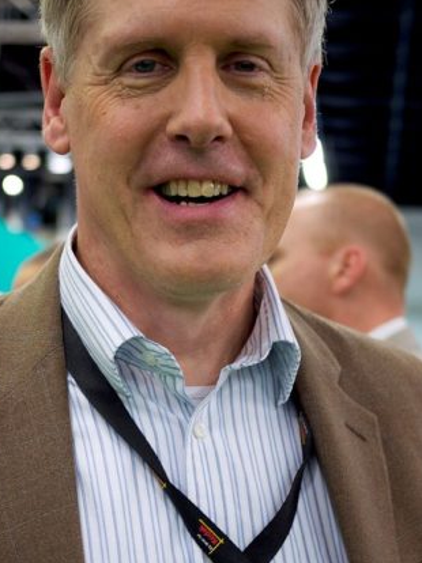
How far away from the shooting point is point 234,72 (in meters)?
1.50

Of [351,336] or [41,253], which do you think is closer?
[351,336]

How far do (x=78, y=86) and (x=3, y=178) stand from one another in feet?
56.7

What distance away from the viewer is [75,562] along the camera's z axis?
1.32 metres

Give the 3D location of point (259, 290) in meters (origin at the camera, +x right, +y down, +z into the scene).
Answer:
(0.08, 0.02, 1.75)

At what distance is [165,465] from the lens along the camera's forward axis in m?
1.50

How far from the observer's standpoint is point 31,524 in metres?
1.33

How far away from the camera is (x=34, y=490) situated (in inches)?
53.3

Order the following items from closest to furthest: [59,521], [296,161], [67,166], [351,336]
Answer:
[59,521] → [296,161] → [351,336] → [67,166]

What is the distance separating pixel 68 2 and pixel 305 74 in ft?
1.31

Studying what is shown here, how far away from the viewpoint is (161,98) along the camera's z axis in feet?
4.77

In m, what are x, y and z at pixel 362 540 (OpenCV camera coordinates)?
(0.23, 0.39, 1.53)

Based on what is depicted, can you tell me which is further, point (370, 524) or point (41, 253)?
point (41, 253)

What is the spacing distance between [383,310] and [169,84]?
200cm

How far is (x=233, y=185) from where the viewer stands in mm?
1497

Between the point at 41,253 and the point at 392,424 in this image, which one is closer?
the point at 392,424

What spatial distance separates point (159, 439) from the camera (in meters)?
1.52

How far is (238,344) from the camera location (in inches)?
66.0

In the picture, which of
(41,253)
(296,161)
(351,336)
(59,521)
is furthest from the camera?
(41,253)

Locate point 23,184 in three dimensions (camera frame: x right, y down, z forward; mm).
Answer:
(-3511, -1826, 19031)

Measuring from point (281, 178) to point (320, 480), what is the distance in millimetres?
484

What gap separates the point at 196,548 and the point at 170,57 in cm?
70

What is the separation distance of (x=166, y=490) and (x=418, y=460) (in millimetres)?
501
